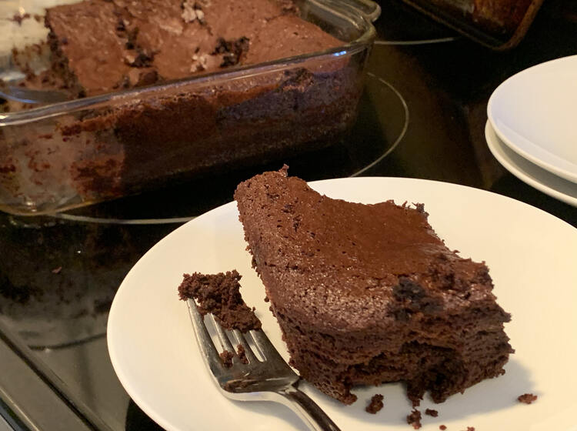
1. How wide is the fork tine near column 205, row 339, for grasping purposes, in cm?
0.4 centimetres.
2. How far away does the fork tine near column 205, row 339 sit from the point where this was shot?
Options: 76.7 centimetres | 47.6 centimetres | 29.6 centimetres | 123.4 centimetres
29.6 centimetres
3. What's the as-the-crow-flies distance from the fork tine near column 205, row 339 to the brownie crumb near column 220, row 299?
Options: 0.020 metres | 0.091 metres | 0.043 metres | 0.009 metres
0.020 metres
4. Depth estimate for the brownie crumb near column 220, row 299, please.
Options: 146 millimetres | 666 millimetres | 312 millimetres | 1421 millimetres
312 millimetres
